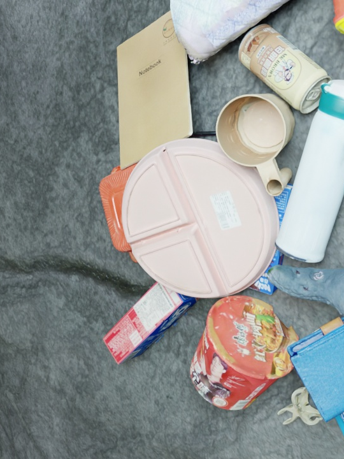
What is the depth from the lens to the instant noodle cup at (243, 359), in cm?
81.7
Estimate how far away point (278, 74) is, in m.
0.702
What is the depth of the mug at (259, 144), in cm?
73.2
